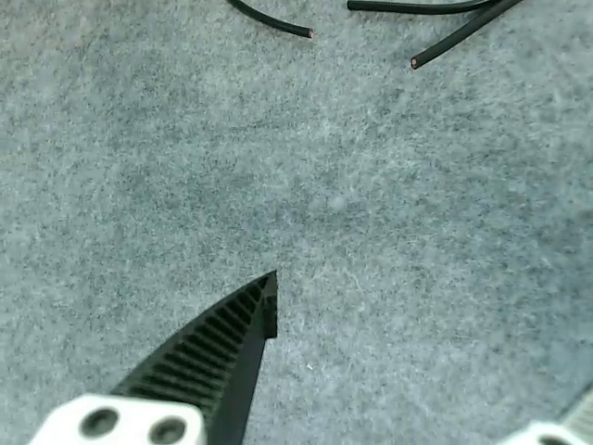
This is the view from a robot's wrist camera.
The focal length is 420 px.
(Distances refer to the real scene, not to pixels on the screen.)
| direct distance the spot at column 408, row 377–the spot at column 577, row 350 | 3 inches |
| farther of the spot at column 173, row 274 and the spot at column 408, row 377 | The spot at column 173, row 274 |
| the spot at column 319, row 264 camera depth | 8 inches |
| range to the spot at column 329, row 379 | 7 inches |
